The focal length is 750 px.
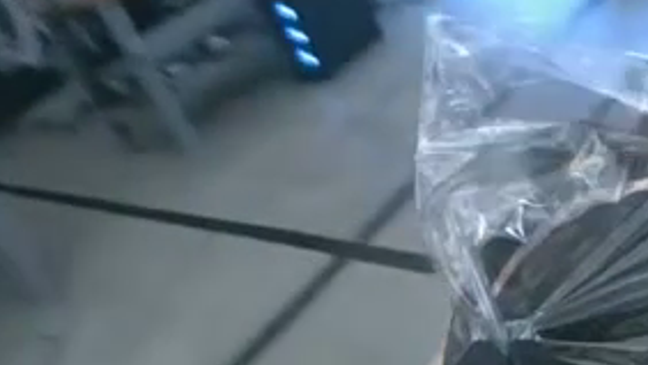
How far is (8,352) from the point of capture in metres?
2.77

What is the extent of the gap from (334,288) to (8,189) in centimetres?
279.1

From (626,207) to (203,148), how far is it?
3.62 m

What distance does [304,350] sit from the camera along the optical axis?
2045mm

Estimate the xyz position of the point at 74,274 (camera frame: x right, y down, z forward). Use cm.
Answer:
(-96.3, 37.0, 310.0)

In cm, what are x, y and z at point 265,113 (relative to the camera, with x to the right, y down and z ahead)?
(-26.5, -32.7, 374.1)

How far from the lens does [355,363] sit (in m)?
1.89

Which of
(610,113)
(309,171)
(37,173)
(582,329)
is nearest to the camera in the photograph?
(582,329)

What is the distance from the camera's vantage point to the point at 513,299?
111 millimetres

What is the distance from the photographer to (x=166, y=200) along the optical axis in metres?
3.35

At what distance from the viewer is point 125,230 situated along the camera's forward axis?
10.662 feet

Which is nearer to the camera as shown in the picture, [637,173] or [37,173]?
[637,173]

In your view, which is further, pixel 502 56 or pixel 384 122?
pixel 384 122

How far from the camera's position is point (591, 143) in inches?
5.00

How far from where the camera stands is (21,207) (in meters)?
4.01

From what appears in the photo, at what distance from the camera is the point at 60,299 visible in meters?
2.95

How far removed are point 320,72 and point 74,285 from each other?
1.54 metres

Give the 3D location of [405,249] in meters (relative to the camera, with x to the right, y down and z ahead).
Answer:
(0.252, 0.203, 2.242)

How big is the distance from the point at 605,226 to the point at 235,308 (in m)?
2.32

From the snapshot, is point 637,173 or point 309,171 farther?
point 309,171

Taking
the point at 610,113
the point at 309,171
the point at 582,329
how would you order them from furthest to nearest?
the point at 309,171 → the point at 610,113 → the point at 582,329

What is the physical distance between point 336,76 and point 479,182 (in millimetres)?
3682

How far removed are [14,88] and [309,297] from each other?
8.692ft
